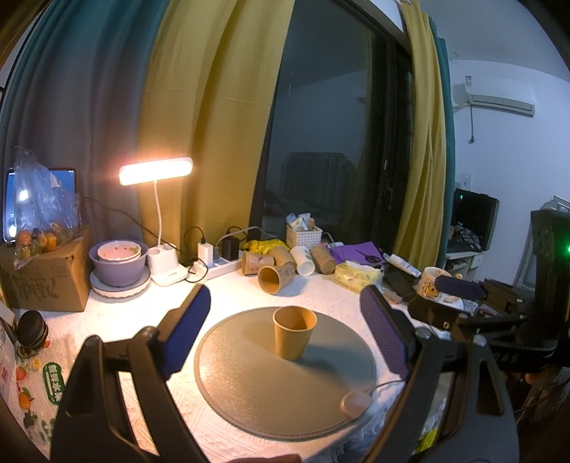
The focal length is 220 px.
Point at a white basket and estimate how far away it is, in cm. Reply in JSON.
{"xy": [295, 238], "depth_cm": 71.1}
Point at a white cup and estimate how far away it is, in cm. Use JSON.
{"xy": [301, 254], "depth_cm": 66.8}
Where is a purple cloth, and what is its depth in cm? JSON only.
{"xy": [357, 253], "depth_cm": 77.1}
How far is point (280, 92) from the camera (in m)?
0.70
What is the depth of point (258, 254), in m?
0.63
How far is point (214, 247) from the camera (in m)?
0.63
